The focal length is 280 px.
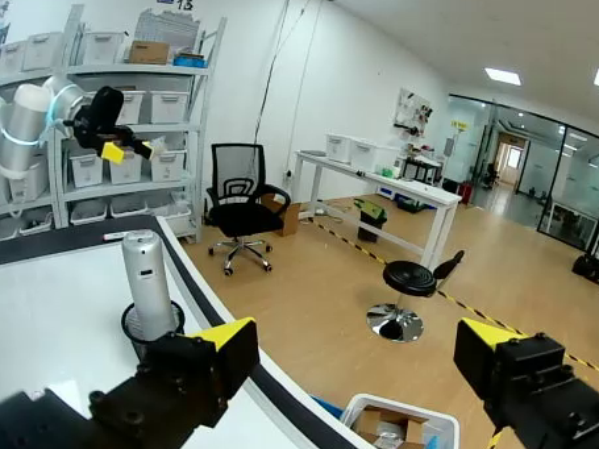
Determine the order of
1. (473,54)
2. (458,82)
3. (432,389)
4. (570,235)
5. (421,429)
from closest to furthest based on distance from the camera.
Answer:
(421,429) → (432,389) → (473,54) → (570,235) → (458,82)

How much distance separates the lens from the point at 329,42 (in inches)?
114.65

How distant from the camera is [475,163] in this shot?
4.944m

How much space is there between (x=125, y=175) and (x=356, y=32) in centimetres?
327.9

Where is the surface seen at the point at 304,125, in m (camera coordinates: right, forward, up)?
(0.036, 3.194, 1.182)

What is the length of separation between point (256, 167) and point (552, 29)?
11.274ft

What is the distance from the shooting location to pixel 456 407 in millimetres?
981

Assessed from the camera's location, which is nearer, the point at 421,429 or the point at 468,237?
the point at 421,429

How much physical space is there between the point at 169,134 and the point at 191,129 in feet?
1.322

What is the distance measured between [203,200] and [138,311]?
2.459 m

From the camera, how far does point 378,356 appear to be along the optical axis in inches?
53.81

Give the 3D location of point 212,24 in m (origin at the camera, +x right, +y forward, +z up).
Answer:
(-0.928, 2.048, 1.863)

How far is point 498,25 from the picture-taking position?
1983 millimetres

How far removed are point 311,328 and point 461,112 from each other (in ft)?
18.703

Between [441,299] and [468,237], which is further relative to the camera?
[468,237]

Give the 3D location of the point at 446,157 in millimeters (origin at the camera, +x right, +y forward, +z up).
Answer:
(2997, 5019, 1411)

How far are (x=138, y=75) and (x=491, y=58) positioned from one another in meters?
4.618

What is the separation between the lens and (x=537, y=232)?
402.3 cm

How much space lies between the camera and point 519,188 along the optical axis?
4.561 meters

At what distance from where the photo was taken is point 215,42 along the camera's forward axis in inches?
64.88

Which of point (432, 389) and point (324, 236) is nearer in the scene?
point (432, 389)

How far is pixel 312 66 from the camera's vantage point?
9.605 feet

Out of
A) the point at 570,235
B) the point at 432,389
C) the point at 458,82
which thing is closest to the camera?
the point at 432,389
